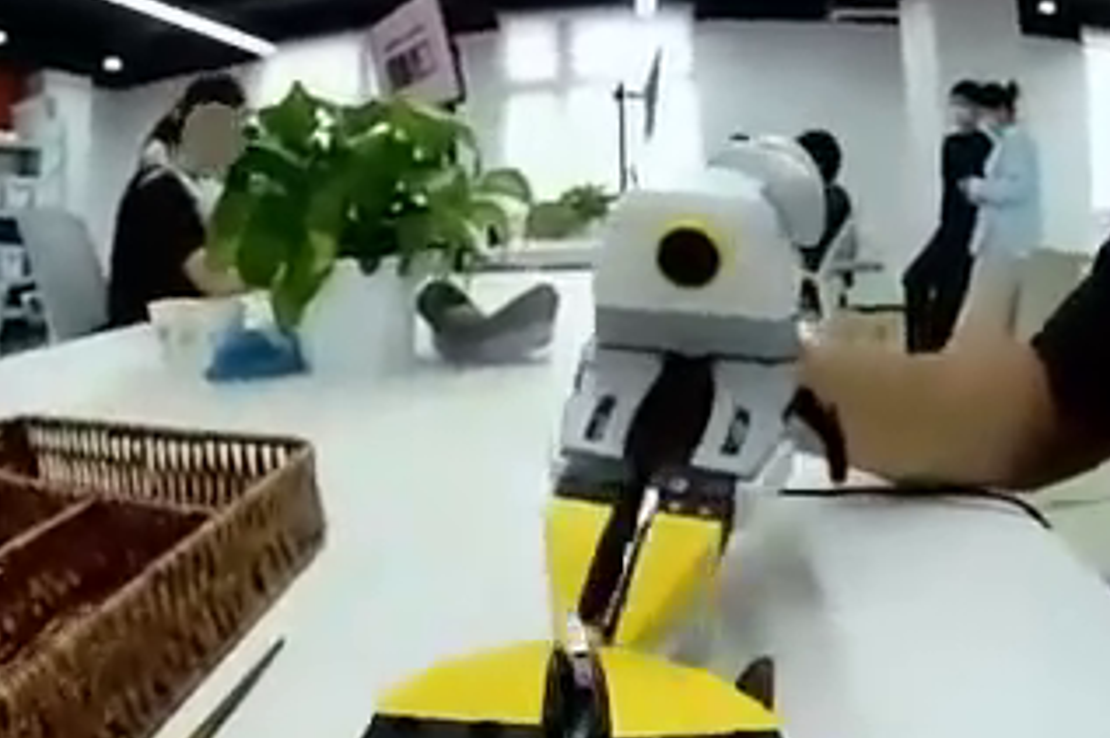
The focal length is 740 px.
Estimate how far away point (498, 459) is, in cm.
48.9
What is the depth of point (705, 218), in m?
0.253
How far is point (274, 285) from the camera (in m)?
0.696
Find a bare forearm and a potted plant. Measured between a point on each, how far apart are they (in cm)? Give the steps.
Bare forearm: at (964, 414), depth ≈ 37.5 cm
Potted plant: at (348, 201), depth ≈ 70.0 cm
Offset in the image plane ≈ 47.4 cm
Depth offset = 70.0 − 37.5 = 32.5 cm
Straight-line distance = √(offset in the image plane² + depth offset²) = √(47.4² + 32.5²) = 57.5 cm
